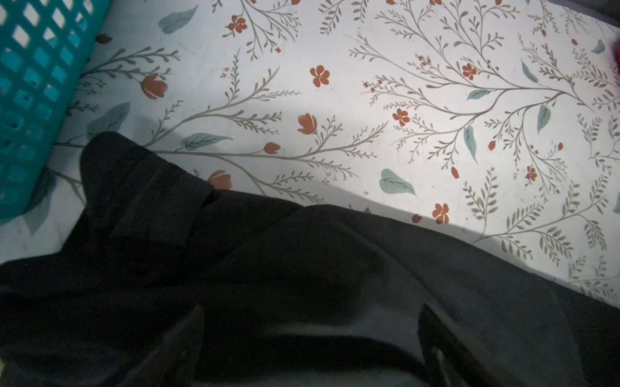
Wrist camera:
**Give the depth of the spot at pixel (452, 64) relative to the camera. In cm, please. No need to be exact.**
About 20 cm.

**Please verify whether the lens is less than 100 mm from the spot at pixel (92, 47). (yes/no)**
No

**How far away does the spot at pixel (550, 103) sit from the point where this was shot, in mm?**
Roughly 220 mm from the viewpoint.

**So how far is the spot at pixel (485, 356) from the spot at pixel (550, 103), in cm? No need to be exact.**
Roughly 28 cm.

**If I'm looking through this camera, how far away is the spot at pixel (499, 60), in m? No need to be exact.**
It's roughly 0.21 m from the lens.

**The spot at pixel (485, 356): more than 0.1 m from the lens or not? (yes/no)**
No

